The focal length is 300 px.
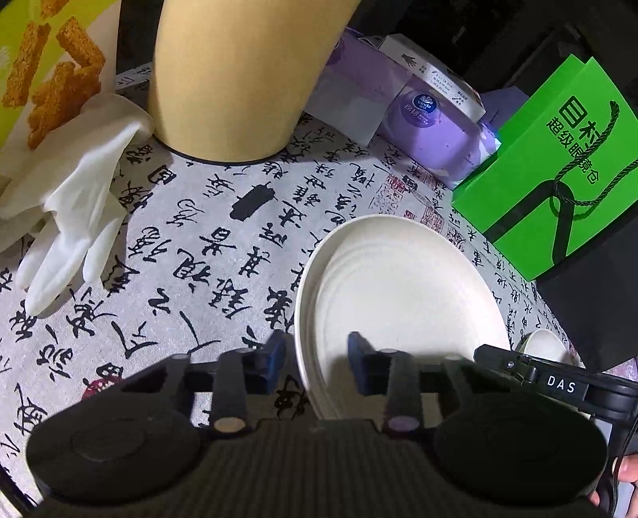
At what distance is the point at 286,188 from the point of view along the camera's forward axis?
0.787ft

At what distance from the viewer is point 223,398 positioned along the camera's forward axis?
6.8cm

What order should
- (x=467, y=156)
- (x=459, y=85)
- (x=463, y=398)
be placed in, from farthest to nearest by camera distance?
(x=467, y=156) → (x=459, y=85) → (x=463, y=398)

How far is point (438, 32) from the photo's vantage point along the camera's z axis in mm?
2856

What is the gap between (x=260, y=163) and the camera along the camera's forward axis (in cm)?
24.3

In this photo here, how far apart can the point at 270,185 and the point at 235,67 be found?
10.1cm

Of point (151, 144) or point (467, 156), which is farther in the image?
point (467, 156)

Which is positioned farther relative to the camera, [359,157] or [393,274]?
[359,157]

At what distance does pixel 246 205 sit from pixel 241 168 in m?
0.041

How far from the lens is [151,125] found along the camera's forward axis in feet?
0.630

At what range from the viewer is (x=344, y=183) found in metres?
0.276

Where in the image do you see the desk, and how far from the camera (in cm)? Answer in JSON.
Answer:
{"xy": [180, 259], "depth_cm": 17.3}

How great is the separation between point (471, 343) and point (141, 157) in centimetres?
30.6

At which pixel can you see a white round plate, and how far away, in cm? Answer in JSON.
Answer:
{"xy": [399, 287], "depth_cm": 22.1}

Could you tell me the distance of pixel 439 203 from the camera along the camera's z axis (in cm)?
33.9

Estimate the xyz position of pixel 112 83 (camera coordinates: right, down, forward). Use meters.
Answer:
(-0.177, -0.158, 0.175)

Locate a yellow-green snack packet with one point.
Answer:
(40, 60)

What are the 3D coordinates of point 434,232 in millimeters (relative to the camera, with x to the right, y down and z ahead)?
(99, -27, 237)

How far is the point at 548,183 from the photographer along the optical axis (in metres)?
0.268

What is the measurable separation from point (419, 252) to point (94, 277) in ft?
0.770
